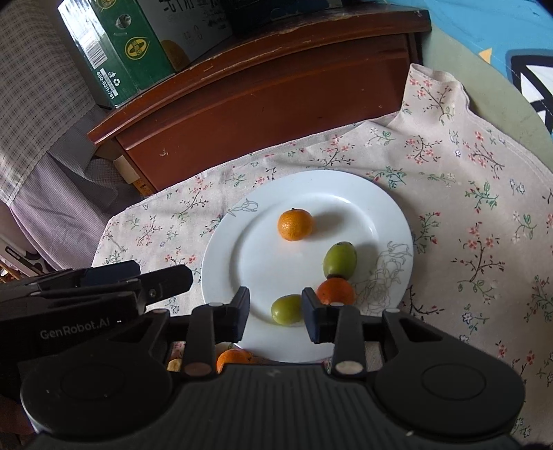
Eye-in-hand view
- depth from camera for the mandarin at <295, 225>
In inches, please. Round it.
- Approximately 9 in.
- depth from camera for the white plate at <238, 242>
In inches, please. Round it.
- Approximately 11 in.
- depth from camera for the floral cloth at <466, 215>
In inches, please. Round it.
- Approximately 8 in.
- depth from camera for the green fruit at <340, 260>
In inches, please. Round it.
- Approximately 8 in.
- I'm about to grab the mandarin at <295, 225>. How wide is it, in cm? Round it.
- Close to 3 cm.
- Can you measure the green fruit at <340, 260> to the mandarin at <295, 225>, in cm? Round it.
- Roughly 6 cm.
